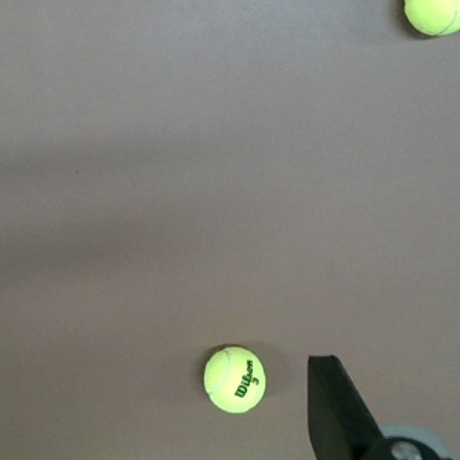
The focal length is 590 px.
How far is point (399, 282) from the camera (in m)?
0.67
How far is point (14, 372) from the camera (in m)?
0.69
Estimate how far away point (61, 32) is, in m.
0.63
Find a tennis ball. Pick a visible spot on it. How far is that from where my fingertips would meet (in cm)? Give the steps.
Where the fingertips would meet: pixel (135, 366), depth ~ 16.4 cm
Tennis ball: pixel (233, 370), depth ~ 63.4 cm
Ahead = object depth - fingertip depth = 63.4 - 16.4 = 47.0 cm
Right of the fingertips ~ 7.5 cm
Down from the fingertips ~ 17.7 cm
Straight-line distance = sqrt(ahead**2 + right**2 + down**2) = sqrt(47.0**2 + 7.5**2 + 17.7**2) = 50.8 cm
